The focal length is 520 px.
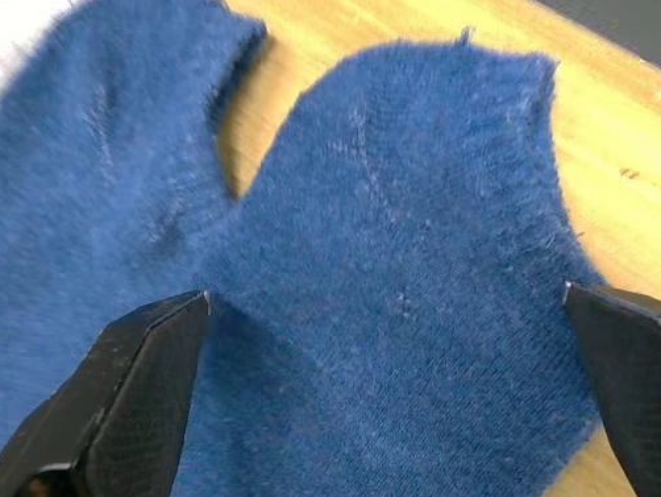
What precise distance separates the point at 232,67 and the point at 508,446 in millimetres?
107

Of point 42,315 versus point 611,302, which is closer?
point 611,302

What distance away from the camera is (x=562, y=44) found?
0.122m

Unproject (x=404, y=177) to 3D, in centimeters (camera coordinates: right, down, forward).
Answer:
(1.6, -1.5, 10.9)

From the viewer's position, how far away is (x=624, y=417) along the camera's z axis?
81mm

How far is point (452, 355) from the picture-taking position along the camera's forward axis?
0.101 metres

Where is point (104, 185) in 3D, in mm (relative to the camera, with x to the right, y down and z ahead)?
(-56, -16, 129)

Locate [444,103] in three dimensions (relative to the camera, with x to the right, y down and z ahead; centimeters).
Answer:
(2.5, -3.2, 11.1)

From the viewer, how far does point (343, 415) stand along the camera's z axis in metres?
0.104

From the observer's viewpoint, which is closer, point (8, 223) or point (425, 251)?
point (425, 251)

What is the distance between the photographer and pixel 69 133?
0.137 meters

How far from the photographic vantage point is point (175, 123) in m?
0.127

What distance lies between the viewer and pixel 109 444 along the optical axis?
6.2 centimetres

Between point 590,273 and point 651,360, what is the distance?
31 mm

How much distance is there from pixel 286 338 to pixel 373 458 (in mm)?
30

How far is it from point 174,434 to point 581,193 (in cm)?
9.6

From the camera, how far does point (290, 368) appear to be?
10.8cm

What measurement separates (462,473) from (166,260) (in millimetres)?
77

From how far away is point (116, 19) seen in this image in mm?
139

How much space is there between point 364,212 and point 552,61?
0.177 feet

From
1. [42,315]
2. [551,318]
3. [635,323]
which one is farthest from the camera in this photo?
[42,315]

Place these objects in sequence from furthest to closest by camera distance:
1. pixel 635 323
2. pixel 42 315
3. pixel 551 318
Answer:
pixel 42 315
pixel 551 318
pixel 635 323

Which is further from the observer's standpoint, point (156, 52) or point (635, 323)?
point (156, 52)
